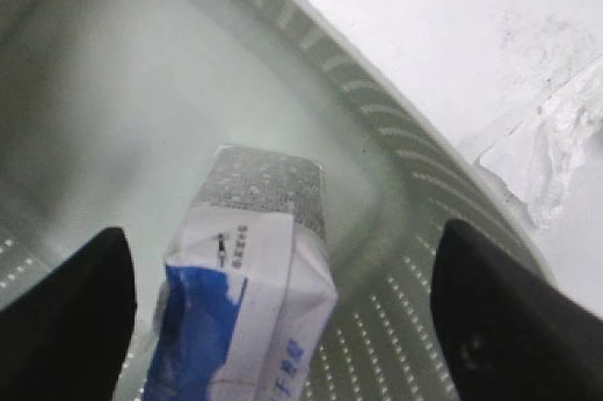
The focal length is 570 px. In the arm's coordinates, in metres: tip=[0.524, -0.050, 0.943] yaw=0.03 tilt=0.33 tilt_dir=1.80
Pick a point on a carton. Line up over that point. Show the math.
Carton: pixel (247, 335)
Where the gripper would land: (285, 272)
Error right in the picture ≈ -0.008 m
Error up in the picture ≈ -0.012 m
Picture right, in the arm's axes = (cos(yaw), sin(yaw)) = (cos(0.03), sin(0.03)) = (1.000, 0.030)
Picture up, in the arm's axes = (-sin(yaw), cos(yaw)) = (-0.030, 1.000)
Move = error right × picture right + error up × picture up = -0.008 × (1.000, 0.030) + (-0.012) × (-0.030, 1.000) = (-0.008, -0.012) m
New position = tip + move = (0.524, -0.050) + (-0.008, -0.012) = (0.516, -0.062) m
Length of the move = √((-0.008)² + (-0.012)²) = 0.014 m
Lined up already (within 0.02 m)? 0.014 < 0.02, so yes
